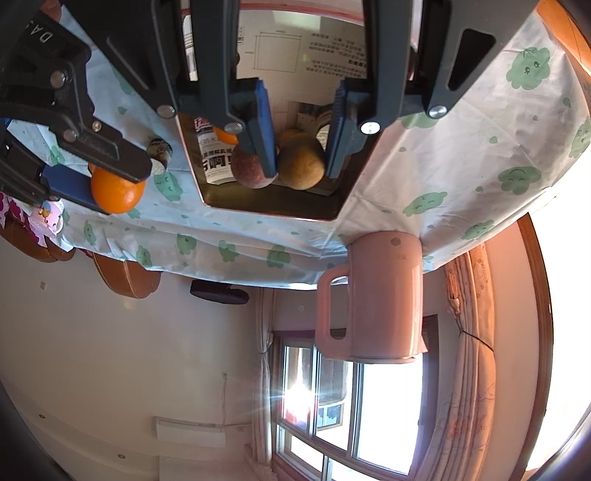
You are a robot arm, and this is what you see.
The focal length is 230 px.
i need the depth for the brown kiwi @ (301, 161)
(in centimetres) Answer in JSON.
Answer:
{"estimate_cm": 10.6}
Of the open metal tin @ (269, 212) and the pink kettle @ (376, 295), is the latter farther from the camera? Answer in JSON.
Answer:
{"estimate": true}
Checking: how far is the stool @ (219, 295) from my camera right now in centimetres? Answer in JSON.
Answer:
{"estimate_cm": 195.1}
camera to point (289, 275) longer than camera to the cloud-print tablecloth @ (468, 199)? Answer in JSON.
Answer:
{"estimate": true}
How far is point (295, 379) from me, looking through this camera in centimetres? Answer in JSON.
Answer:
{"estimate_cm": 183.6}
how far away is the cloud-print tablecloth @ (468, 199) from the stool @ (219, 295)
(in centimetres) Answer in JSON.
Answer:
{"estimate_cm": 208.8}
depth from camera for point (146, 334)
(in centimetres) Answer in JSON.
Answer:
{"estimate_cm": 179.7}
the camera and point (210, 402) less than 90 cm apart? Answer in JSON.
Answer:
{"estimate": false}
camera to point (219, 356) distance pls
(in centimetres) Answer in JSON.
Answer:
{"estimate_cm": 210.2}
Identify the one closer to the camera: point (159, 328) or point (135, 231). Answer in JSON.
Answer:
{"estimate": "point (135, 231)"}
